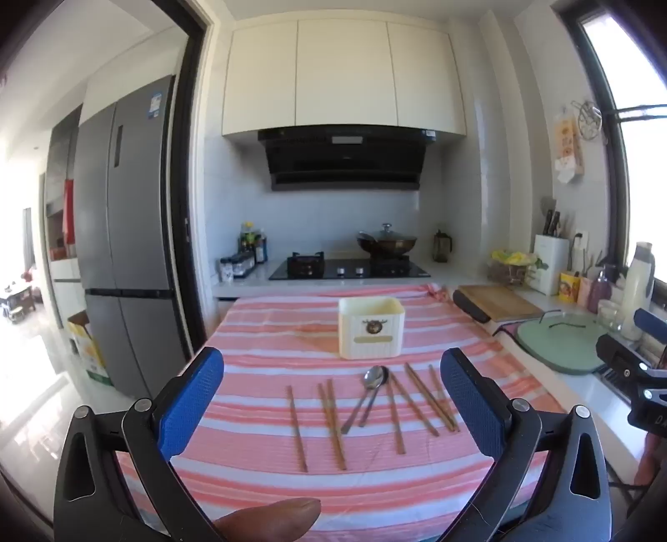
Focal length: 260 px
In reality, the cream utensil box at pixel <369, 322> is 16.0 cm wide.
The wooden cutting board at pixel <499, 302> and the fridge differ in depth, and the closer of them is the wooden cutting board.
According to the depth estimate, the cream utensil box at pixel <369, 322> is 60.3 cm from the camera.
